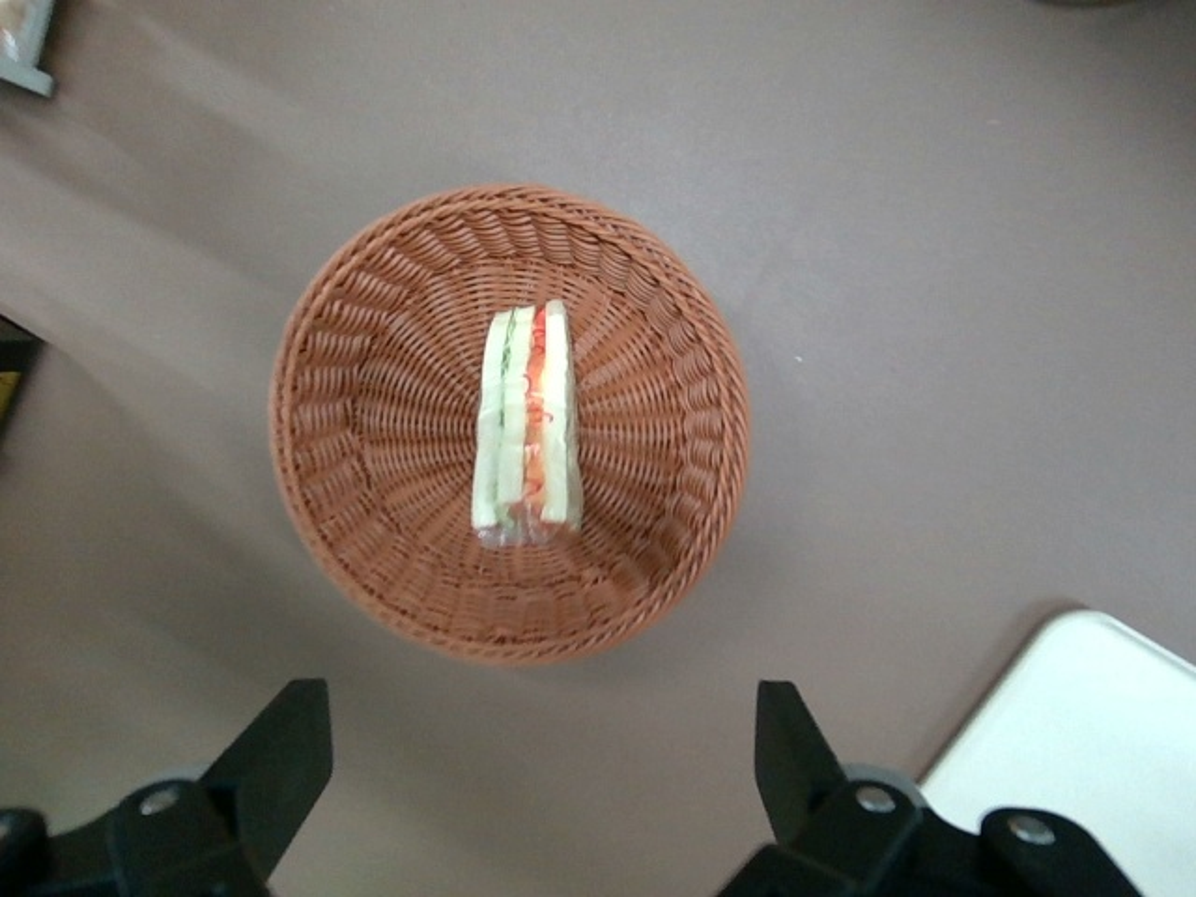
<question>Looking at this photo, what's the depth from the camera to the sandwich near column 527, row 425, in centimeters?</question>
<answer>39.1 cm</answer>
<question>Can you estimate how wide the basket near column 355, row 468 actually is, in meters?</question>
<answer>0.290 m</answer>
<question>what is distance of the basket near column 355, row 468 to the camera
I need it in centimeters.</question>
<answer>48.8 cm</answer>
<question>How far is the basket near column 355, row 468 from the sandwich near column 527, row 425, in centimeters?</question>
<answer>16.1 cm</answer>
